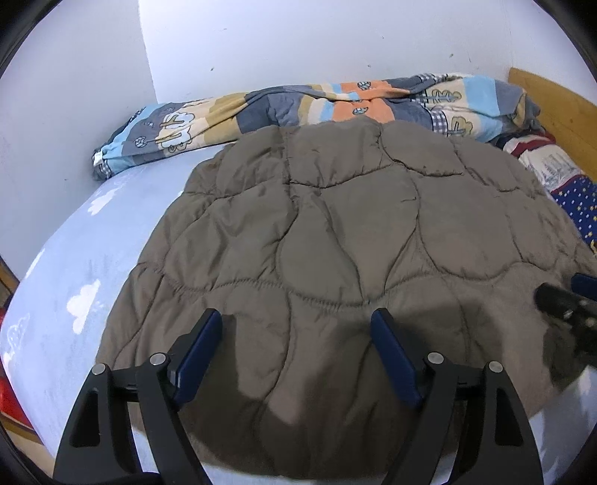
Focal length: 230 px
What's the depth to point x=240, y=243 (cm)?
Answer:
15.8 cm
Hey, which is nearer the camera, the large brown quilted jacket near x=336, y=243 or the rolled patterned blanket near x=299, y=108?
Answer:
the large brown quilted jacket
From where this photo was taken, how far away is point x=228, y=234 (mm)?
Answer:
167 mm
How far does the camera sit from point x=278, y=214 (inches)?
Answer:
6.5 in
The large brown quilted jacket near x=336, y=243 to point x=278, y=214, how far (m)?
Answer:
0.049 m
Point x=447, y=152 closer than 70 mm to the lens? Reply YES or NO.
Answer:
NO
